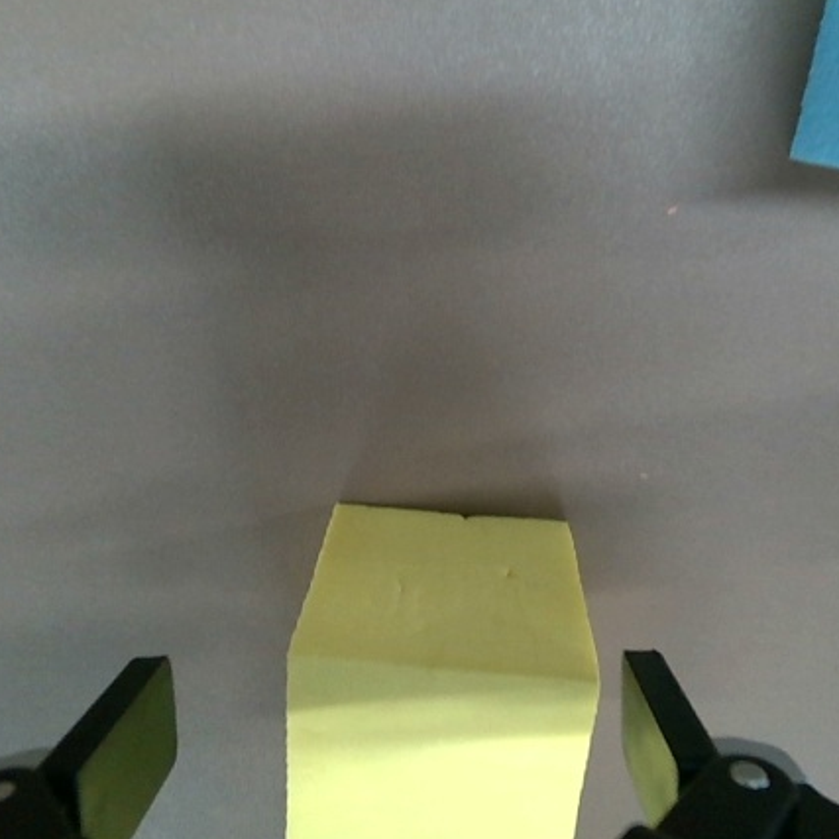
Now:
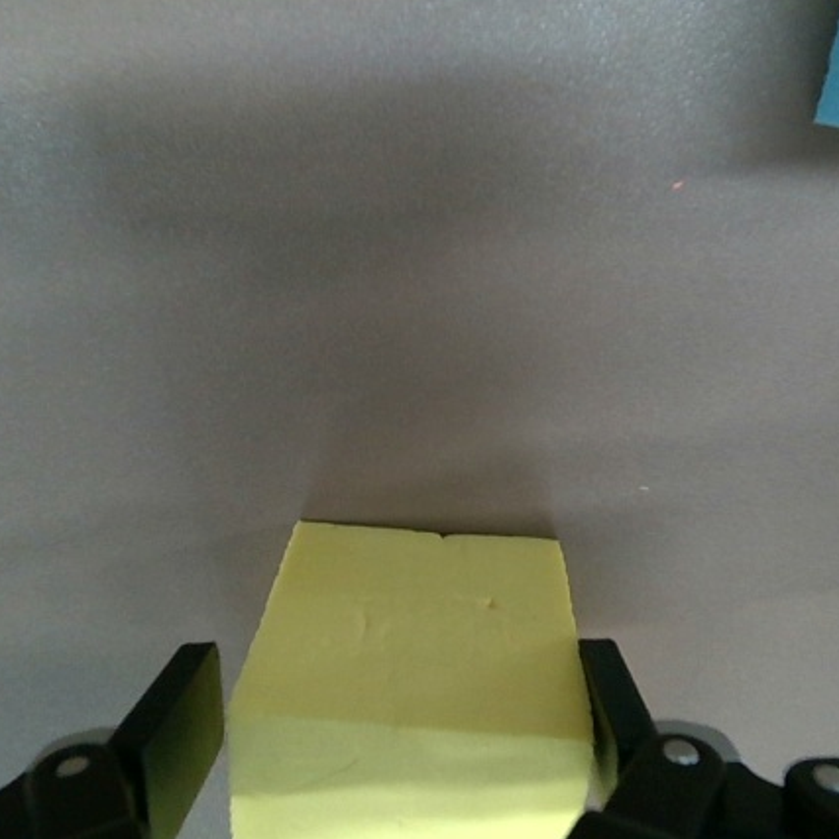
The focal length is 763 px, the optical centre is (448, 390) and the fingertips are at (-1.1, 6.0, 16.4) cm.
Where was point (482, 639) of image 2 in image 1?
[502, 602]
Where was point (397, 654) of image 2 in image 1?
[430, 612]
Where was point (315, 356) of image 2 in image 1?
[355, 356]
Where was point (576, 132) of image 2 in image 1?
[585, 165]
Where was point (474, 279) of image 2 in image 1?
[495, 290]
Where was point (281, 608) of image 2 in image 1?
[328, 574]
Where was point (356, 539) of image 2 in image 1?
[389, 519]
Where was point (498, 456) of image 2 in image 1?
[514, 446]
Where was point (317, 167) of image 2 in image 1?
[361, 192]
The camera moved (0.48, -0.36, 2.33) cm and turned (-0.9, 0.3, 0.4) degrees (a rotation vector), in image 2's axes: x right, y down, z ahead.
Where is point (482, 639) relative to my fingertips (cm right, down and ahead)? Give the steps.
Match in image 1: (502, 602)
Lens distortion: small
Without the rotation = (502, 602) rotated by (0.9, -0.3, -0.4) degrees = (499, 589)
Parallax in y = 589 - 639 = -50 px
Pixels from centre = 589 - 390 = 199 px
Depth = (focal length * move down - pixels from centre * move ahead) / parallax = (763 * (-0.36) - 199 * 2.33) / (-50) = (-274.68 - 463.67) / (-50) = -738.35 / (-50) = 14.8 cm
Right of the camera = (x - centre x) * depth / focal length = (482 - 448) * 14.8 / 763 = 0.7 cm
Down from the camera = (y - centre y) * depth / focal length = (639 - 390) * 14.8 / 763 = 4.8 cm
From the fingertips = (right, down, depth) - fingertips = (0.7, 4.8, 14.8) - (-1.1, 6.0, 16.4) = (1.8, -1.2, -1.6) cm
Between the fingers? maybe
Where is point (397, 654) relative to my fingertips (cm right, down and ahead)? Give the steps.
Match in image 1: (430, 612)
Lens distortion: small
Without the rotation = (430, 612) rotated by (0.9, -0.3, -0.4) degrees = (428, 599)
Parallax in y = 599 - 654 = -55 px
Pixels from centre = 599 - 390 = 209 px
Depth = (focal length * move down - pixels from centre * move ahead) / parallax = (763 * (-0.36) - 209 * 2.33) / (-55) = (-274.68 - 486.97) / (-55) = -761.65 / (-55) = 13.8 cm
Right of the camera = (x - centre x) * depth / focal length = (397 - 448) * 13.8 / 763 = -0.9 cm
Down from the camera = (y - centre y) * depth / focal length = (654 - 390) * 13.8 / 763 = 4.8 cm
From the fingertips = (right, down, depth) - fingertips = (-0.9, 4.8, 13.8) - (-1.1, 6.0, 16.4) = (0.2, -1.2, -2.6) cm
Between the fingers? maybe
